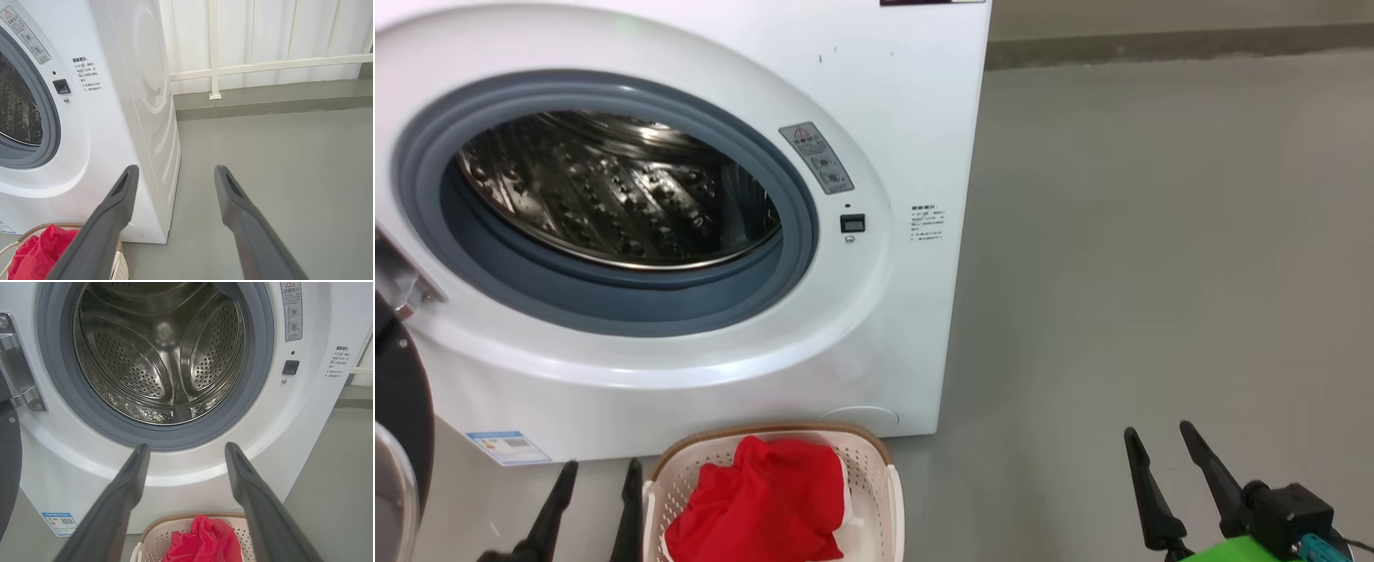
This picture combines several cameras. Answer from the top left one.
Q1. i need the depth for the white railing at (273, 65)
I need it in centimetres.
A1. 122.9

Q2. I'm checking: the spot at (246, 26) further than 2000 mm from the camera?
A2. No.

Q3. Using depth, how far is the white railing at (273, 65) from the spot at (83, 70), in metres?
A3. 1.213

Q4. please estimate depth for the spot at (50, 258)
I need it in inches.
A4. 14.4

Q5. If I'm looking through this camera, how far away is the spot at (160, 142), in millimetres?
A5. 530

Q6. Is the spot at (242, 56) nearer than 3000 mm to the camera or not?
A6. Yes.

